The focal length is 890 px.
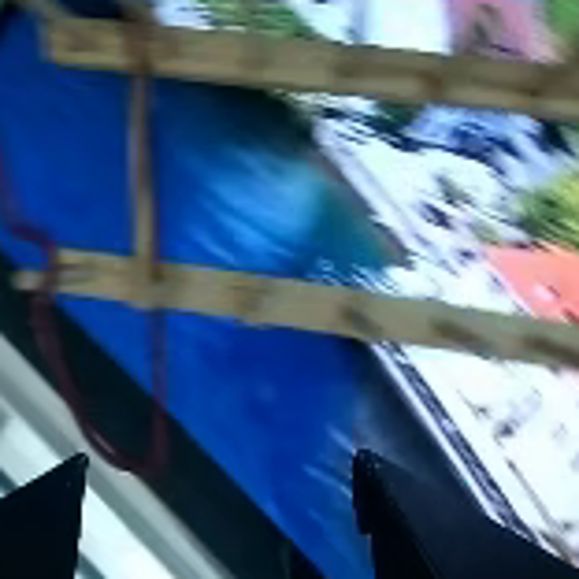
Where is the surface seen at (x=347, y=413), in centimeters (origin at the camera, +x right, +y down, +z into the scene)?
(2.7, 5.8, 41.6)

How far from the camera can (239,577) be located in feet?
1.373

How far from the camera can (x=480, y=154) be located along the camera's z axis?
0.409 metres

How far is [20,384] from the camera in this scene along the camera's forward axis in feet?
1.391

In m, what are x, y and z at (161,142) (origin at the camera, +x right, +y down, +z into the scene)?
(-0.060, -0.069, 0.418)

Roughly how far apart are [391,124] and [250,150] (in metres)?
0.066

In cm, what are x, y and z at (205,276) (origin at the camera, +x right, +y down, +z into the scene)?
(-3.9, -0.6, 41.7)

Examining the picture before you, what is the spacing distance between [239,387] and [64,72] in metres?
0.169

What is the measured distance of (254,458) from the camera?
418mm

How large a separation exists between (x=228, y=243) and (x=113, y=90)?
0.294 ft

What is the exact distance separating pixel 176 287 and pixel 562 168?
0.605 feet

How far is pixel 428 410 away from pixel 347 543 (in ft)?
0.242

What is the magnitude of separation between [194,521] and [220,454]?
35 mm

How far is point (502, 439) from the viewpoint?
1.351 ft

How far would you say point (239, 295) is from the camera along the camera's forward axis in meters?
0.415

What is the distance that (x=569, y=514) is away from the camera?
1.348ft

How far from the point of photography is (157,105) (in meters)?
0.418

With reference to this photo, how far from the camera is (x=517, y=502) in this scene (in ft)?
1.351
